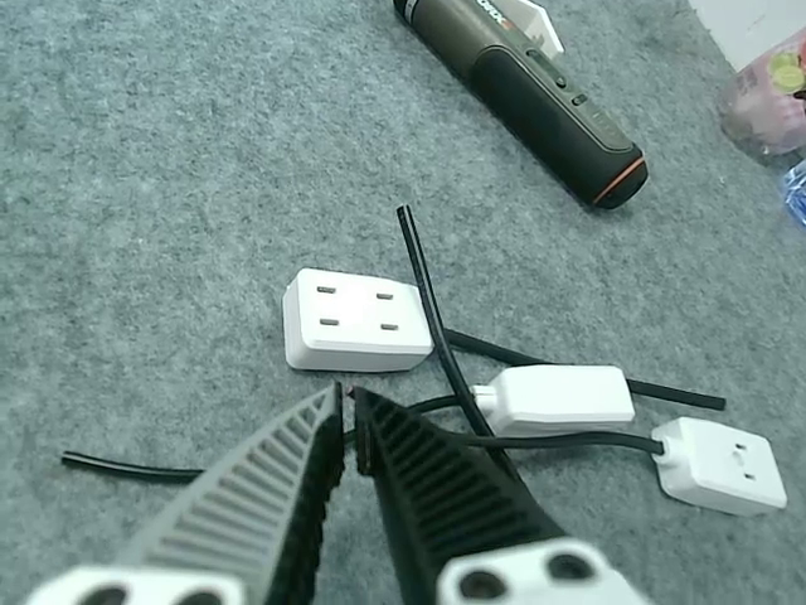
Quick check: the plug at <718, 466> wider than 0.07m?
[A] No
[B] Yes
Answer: [A]
